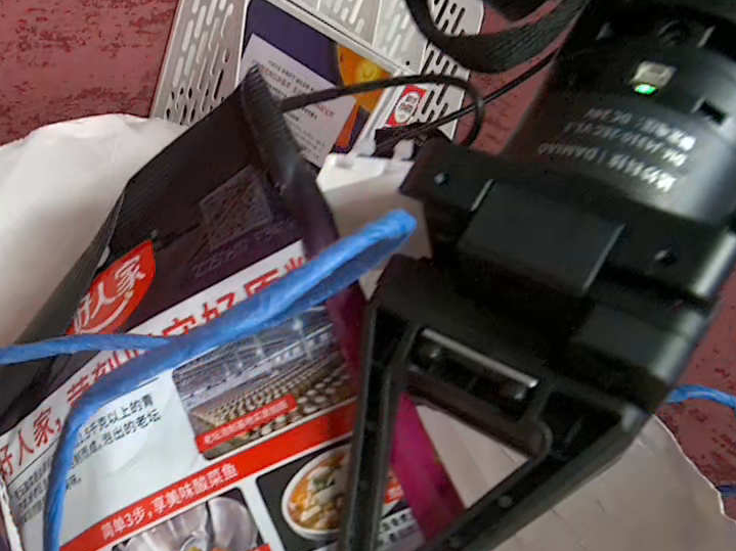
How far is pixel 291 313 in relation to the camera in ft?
0.662

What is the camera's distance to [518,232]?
0.171 meters

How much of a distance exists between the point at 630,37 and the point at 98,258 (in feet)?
0.565

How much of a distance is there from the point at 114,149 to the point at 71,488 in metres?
0.142

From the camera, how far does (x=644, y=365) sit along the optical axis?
0.540 ft

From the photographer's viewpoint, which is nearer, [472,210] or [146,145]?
[472,210]

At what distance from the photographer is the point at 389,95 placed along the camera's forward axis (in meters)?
0.603

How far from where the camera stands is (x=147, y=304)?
8.72 inches

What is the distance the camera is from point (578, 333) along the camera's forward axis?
6.66 inches

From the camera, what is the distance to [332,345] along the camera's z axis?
8.21 inches

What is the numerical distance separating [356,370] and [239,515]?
0.052m

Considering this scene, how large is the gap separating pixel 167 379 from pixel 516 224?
10.2 cm

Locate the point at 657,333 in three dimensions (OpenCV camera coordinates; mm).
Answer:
(54, 13, 165)

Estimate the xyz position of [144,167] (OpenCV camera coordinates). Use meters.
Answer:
(-0.086, -0.040, 0.264)

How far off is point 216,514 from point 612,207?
119mm

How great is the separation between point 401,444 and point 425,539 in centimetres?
2.4

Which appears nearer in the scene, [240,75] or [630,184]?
[630,184]

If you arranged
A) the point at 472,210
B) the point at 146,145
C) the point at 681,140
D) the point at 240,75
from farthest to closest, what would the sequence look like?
the point at 240,75 > the point at 146,145 > the point at 681,140 > the point at 472,210

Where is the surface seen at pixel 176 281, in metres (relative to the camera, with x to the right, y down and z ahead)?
(-0.062, 0.001, 0.222)

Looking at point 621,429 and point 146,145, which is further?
point 146,145

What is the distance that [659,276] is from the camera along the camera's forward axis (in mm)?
164

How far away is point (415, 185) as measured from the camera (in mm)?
177

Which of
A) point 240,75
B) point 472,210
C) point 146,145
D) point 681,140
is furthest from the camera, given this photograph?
point 240,75
